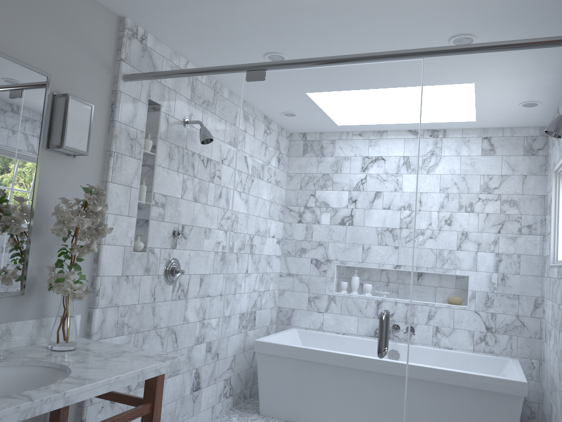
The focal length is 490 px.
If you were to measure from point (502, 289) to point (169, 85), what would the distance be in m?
4.95

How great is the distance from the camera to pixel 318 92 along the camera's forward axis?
6.90 metres

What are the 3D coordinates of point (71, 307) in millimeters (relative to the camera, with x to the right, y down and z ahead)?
(-914, 422, 2119)

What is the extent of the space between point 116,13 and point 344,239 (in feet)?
14.5

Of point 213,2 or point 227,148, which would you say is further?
point 227,148

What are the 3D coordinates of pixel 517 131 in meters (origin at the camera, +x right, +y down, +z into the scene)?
(3.24, -1.08, 6.65)

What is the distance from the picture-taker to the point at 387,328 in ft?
12.3

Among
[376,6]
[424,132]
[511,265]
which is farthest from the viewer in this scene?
[424,132]

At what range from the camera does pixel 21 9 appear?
2058 mm

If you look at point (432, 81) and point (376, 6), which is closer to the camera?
point (376, 6)

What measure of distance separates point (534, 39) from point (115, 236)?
15.2 feet

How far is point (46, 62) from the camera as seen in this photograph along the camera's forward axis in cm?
218

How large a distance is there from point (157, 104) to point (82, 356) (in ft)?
16.2

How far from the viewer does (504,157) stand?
6521 mm

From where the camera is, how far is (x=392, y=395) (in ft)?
15.3

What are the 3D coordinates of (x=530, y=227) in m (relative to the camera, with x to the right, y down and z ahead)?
(3.11, 0.21, 6.05)

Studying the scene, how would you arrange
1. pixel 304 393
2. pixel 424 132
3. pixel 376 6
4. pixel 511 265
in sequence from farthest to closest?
pixel 424 132 → pixel 511 265 → pixel 304 393 → pixel 376 6

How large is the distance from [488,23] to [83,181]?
6.99ft

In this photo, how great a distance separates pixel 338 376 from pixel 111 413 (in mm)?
2197

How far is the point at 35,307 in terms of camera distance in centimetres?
218

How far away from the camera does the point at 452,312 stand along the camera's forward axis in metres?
5.66

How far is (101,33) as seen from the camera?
2488 millimetres

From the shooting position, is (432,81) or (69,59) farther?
(432,81)
